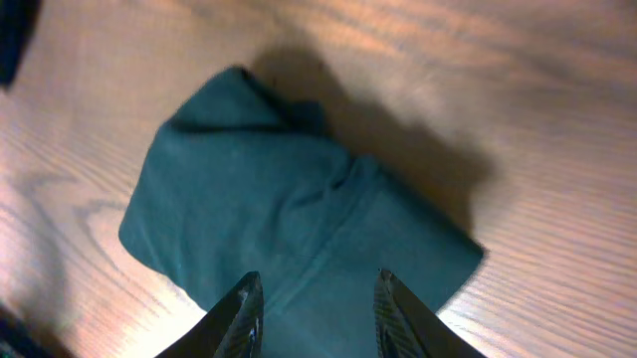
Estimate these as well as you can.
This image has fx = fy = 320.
Input: Of the two, pixel x=349, y=246 and pixel x=34, y=246, which one is farther back? Format: JSON
Output: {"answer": "pixel x=34, y=246"}
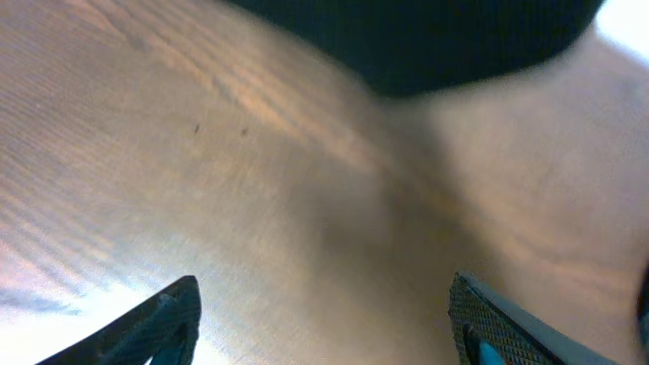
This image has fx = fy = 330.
Input: Of the two, pixel x=465, y=136 and pixel x=276, y=247, which one is farther back? Format: JSON
Output: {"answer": "pixel x=465, y=136"}
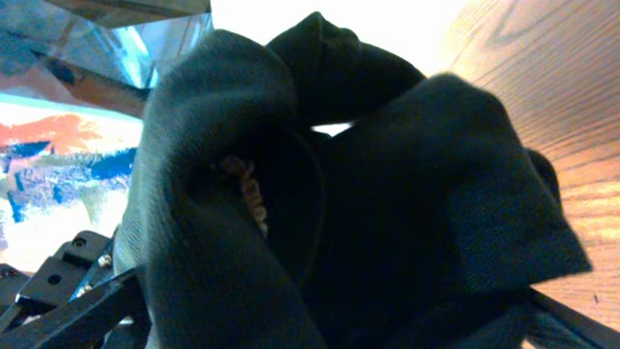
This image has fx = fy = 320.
Input: Of the two, pixel x=17, y=143 and pixel x=449, y=151, which one is farther back? Format: JSON
Output: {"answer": "pixel x=17, y=143"}
